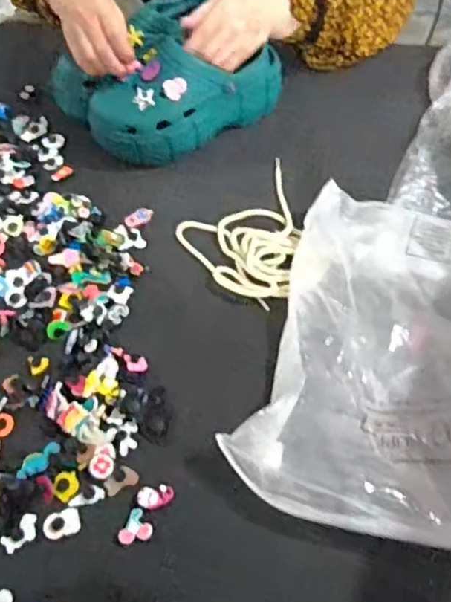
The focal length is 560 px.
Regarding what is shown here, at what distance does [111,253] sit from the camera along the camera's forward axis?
64.6cm

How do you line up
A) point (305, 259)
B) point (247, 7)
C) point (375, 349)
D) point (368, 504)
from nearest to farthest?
point (368, 504), point (375, 349), point (305, 259), point (247, 7)

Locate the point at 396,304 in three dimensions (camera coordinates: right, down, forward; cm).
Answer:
(17.5, 0.4, 58.4)

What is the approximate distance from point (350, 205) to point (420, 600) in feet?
1.313

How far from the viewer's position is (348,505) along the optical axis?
0.480 metres

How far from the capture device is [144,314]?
1.979 ft

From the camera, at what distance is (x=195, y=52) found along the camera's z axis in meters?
0.708

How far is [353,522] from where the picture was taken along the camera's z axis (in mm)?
476

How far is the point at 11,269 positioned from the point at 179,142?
0.867 feet

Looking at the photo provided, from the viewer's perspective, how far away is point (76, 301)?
608mm

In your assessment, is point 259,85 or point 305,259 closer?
point 305,259

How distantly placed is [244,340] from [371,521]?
0.209 meters

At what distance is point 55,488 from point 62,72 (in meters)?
0.547

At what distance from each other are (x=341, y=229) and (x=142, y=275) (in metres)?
0.229

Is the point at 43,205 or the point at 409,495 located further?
the point at 43,205

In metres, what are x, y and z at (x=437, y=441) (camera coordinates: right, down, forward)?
(0.178, 0.119, 0.478)

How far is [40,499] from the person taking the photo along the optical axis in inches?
19.67

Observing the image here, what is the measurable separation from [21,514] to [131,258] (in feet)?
0.963

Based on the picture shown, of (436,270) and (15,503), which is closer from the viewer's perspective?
(15,503)

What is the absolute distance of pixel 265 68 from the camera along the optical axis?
0.731 m

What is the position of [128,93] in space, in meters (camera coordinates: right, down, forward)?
(-0.119, -0.254, 0.692)

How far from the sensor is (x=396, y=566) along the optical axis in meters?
0.461

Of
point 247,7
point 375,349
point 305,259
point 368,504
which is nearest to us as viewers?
point 368,504
